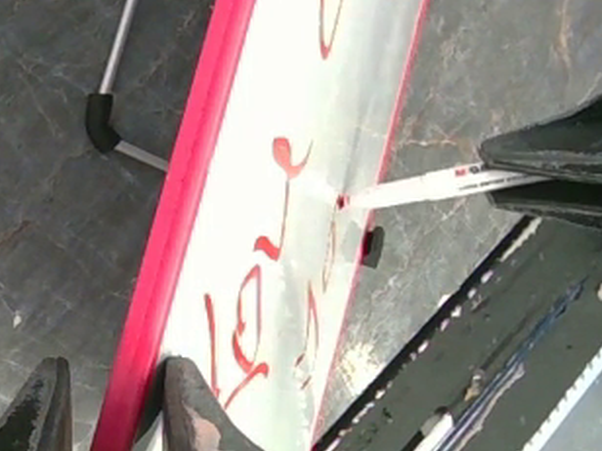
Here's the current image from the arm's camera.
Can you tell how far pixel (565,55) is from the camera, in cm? 58.7 centimeters
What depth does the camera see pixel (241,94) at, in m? 0.152 meters
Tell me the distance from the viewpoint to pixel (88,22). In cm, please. 35.5 centimeters
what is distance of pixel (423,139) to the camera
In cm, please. 49.9 centimeters
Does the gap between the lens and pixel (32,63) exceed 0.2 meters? yes
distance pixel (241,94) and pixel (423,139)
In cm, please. 35.7 centimeters
